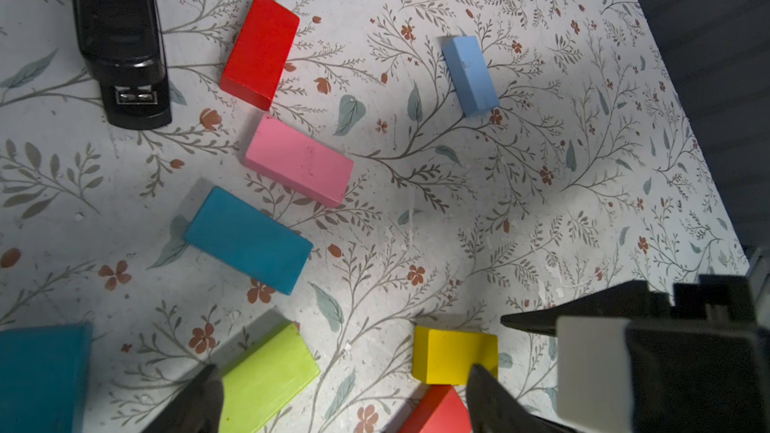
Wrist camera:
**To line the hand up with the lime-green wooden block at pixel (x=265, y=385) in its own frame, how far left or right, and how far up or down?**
3.8 cm to the left and 5.2 cm down.

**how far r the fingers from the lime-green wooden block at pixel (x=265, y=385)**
7.3 cm.

